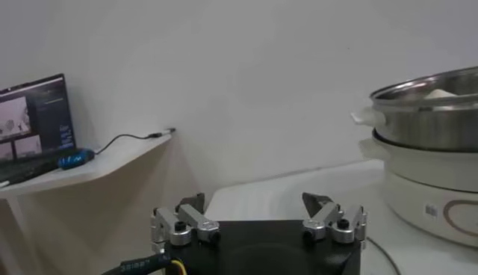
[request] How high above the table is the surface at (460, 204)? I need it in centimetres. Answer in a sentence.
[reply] It's 7.4 cm up.
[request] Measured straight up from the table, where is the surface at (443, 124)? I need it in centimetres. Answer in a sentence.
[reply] It's 18.6 cm up.
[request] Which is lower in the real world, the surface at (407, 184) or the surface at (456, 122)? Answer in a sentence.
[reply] The surface at (407, 184) is lower.
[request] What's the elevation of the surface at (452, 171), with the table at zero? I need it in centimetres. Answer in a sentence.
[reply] It's 12.2 cm up.
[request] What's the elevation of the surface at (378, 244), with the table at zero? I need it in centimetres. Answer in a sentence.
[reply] It's 0.0 cm up.
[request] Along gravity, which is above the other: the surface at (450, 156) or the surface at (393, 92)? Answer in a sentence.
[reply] The surface at (393, 92) is higher.
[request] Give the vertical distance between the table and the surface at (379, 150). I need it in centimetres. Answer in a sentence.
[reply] Its height is 13.2 cm.
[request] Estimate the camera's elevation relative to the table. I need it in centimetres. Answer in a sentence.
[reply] It's 29.4 cm up.
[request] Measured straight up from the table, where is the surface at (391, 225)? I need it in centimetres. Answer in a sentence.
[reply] It's 0.0 cm up.
